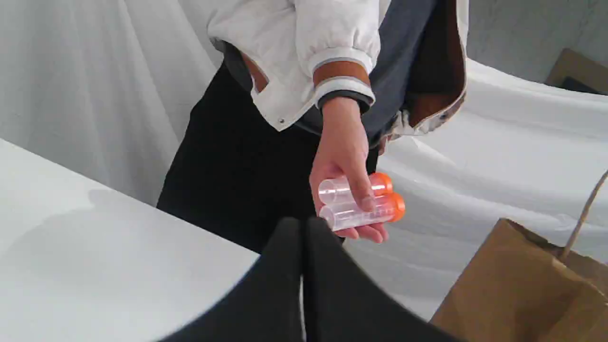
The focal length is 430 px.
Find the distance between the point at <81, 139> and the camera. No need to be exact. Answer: 96 centimetres
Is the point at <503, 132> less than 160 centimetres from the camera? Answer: yes
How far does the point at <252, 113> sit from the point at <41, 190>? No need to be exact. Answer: 34 centimetres
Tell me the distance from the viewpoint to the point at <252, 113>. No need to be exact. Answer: 76 centimetres
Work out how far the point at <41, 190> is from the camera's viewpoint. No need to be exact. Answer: 58 centimetres
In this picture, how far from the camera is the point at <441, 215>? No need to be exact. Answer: 113 centimetres
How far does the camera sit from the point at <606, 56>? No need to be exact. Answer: 146 centimetres
